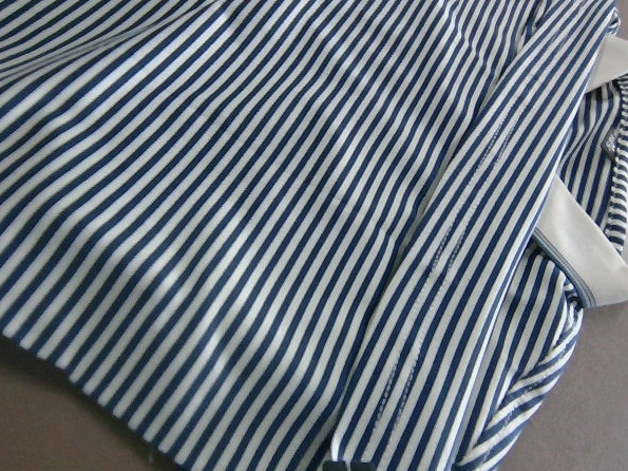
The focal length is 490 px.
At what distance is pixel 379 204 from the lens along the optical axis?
0.221 m

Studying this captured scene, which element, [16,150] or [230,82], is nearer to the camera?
[16,150]

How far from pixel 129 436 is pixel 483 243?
0.162 m

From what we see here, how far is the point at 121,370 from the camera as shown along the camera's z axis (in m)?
0.166

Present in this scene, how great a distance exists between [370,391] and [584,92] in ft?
0.721

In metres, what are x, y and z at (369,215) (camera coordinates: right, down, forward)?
(0.025, -0.009, 0.215)

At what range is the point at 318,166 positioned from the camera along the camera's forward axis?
218 millimetres

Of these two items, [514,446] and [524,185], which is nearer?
[514,446]

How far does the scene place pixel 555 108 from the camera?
0.875 ft

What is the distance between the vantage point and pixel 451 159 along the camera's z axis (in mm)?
242

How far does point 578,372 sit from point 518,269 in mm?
52

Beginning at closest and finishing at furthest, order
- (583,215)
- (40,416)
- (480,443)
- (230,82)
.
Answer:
(40,416) < (480,443) < (230,82) < (583,215)

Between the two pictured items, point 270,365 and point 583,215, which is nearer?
point 270,365

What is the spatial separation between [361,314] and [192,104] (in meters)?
0.116

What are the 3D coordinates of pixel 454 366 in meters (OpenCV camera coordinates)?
(0.055, 0.051, 0.193)

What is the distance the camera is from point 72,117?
0.599ft

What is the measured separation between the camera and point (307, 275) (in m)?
0.198

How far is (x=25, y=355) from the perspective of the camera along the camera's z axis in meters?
0.161

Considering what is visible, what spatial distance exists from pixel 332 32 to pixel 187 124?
0.332 ft

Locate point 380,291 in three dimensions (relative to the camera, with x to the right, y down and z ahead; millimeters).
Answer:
(28, 24, 205)

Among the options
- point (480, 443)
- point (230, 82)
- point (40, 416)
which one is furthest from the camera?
point (230, 82)

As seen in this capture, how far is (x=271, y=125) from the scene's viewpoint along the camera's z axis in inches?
8.65

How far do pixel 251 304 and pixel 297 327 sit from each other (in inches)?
0.78
